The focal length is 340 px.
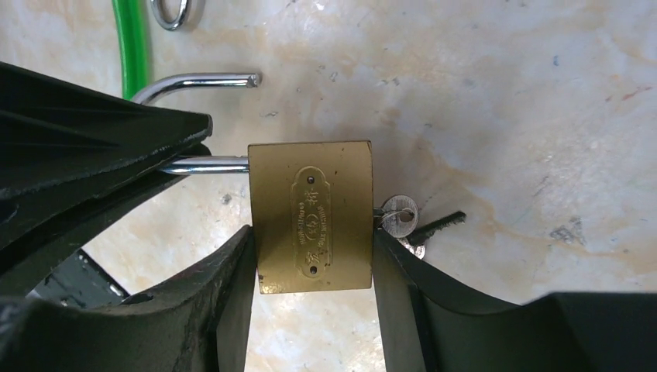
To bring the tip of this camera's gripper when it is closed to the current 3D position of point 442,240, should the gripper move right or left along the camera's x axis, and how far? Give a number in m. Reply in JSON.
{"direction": "right", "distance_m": 0.055}

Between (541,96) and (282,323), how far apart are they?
0.191 meters

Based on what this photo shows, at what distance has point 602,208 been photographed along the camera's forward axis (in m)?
0.121

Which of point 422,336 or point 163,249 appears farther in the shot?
point 163,249

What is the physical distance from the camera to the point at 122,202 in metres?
0.128

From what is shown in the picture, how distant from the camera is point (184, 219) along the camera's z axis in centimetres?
22.7

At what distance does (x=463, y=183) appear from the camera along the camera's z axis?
14.0 centimetres

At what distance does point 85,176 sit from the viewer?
11.0cm

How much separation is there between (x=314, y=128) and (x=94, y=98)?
0.091 meters

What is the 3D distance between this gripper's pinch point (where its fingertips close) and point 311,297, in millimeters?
68

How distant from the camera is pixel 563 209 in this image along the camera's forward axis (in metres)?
0.127

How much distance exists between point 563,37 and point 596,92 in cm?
2.1

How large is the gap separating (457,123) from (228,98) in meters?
0.116

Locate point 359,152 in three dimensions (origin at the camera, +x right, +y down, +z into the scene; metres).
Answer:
(0.012, -0.014, 0.130)

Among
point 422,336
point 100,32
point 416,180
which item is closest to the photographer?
point 422,336

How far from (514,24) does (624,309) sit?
0.366 feet

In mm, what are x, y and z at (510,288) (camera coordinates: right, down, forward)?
(80, 44, 146)

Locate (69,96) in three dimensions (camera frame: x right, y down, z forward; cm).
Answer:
(-10.0, -3.5, 12.8)

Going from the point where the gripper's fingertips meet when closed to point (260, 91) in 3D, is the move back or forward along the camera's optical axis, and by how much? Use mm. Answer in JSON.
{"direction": "forward", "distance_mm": 19}

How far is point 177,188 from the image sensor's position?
221mm

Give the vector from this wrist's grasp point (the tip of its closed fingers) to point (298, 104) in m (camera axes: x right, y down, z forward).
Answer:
(-0.010, -0.061, 0.012)

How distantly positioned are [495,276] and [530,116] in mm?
70

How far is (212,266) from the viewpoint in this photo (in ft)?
0.314

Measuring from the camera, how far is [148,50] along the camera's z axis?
0.191 metres

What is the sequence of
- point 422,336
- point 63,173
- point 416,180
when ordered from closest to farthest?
1. point 422,336
2. point 63,173
3. point 416,180

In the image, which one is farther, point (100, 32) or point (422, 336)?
point (100, 32)

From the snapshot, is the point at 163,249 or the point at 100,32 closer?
the point at 100,32
